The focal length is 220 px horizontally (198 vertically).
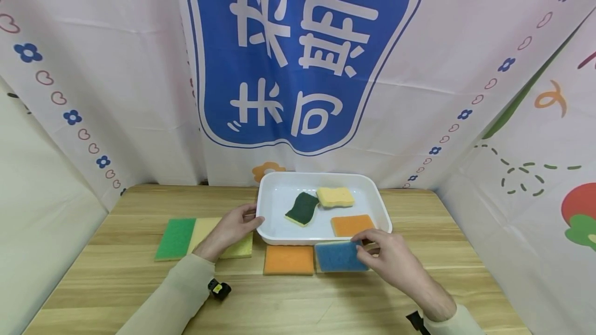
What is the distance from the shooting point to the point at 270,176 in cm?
68.7

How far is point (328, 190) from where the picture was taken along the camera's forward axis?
2.257 ft

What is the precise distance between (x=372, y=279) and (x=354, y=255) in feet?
0.42

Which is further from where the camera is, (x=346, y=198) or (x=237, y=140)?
(x=346, y=198)

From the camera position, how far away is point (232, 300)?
0.47m

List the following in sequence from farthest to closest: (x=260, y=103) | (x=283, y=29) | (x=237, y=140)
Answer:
(x=237, y=140) → (x=260, y=103) → (x=283, y=29)

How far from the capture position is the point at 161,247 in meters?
0.53

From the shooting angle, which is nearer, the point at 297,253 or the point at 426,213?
the point at 297,253

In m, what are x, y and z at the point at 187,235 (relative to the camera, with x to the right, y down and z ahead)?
(-0.292, 0.188, 0.558)

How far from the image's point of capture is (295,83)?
1.522ft

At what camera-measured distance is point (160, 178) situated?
2.212 ft

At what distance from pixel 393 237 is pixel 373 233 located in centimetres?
3.5

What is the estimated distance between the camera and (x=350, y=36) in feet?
1.35

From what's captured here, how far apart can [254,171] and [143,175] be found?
1.089ft

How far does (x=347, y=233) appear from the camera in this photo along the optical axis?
61.4 centimetres

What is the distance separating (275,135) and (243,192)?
243 millimetres

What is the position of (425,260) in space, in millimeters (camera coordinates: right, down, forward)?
(320, 273, 596)

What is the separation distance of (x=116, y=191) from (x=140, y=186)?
0.06 meters

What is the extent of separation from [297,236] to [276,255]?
0.246 feet

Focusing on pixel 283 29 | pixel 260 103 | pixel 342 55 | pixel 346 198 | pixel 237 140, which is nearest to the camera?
pixel 283 29

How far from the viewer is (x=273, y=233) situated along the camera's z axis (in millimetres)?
604

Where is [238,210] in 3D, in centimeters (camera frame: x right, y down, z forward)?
(-15.4, 10.8, 51.9)

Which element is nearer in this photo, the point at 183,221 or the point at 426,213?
the point at 183,221
